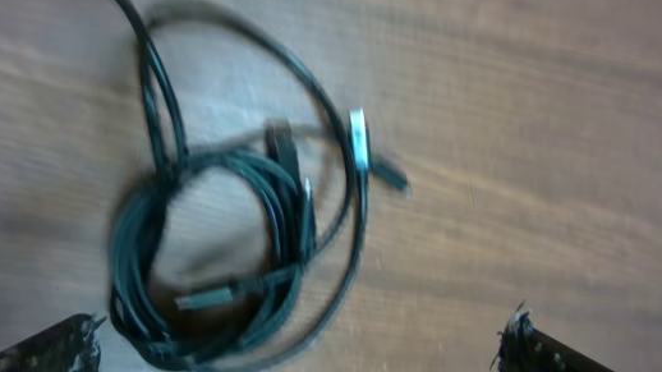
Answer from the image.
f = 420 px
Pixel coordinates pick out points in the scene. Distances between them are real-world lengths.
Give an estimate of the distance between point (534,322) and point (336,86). 228 millimeters
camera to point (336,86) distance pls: 234 millimeters
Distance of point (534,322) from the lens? 311 millimeters
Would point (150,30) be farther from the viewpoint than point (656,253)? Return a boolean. false
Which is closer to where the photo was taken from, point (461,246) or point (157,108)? point (157,108)
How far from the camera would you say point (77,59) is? 182 millimeters
